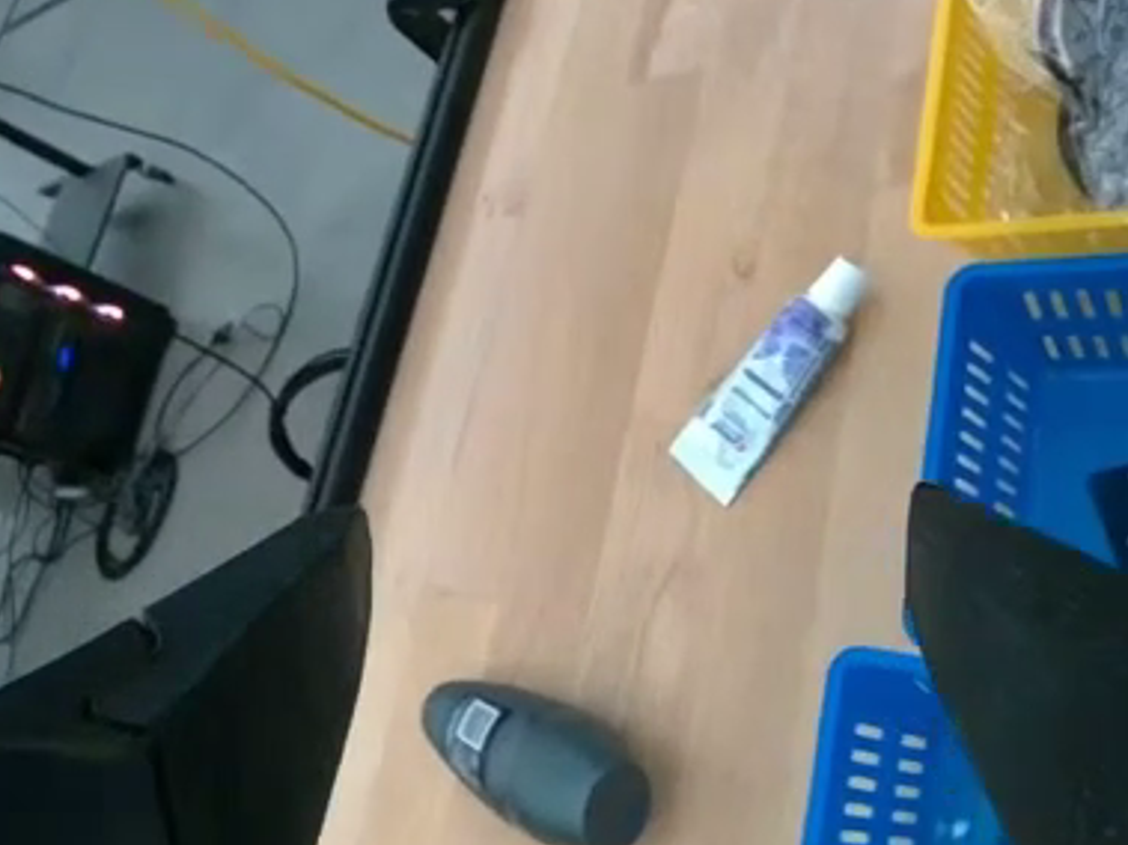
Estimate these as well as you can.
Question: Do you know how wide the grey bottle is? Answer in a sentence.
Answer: I'd estimate 0.044 metres.

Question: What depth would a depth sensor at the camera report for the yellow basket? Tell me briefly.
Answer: Roughly 0.317 metres from the viewpoint.

